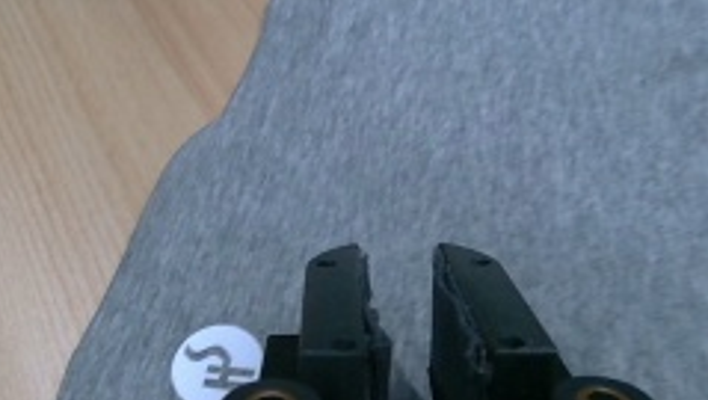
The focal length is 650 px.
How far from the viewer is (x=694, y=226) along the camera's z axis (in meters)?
0.121

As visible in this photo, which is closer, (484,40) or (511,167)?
(511,167)

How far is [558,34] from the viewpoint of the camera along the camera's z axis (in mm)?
170

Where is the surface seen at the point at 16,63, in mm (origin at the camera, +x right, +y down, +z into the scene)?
(-93, -38, 179)

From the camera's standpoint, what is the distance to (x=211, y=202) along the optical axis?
13.0cm

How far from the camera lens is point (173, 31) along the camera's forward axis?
0.608 ft

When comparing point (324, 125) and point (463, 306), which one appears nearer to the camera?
point (463, 306)

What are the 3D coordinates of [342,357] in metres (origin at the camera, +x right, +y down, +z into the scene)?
(-0.001, 0.017, 0.070)

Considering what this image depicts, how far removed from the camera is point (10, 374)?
0.419ft

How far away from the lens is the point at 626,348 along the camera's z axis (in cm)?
10.0

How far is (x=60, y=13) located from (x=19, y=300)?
94mm

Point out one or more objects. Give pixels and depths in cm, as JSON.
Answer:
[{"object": "white round logo", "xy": [214, 371], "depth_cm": 9.8}, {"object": "beanie", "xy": [676, 93], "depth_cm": 15.2}]

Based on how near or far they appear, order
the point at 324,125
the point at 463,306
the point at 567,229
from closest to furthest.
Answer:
the point at 463,306 → the point at 567,229 → the point at 324,125

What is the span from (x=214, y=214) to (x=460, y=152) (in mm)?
54

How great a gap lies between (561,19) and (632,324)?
0.096 metres

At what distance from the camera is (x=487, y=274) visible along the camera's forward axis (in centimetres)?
8.9

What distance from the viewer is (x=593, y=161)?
0.449 ft
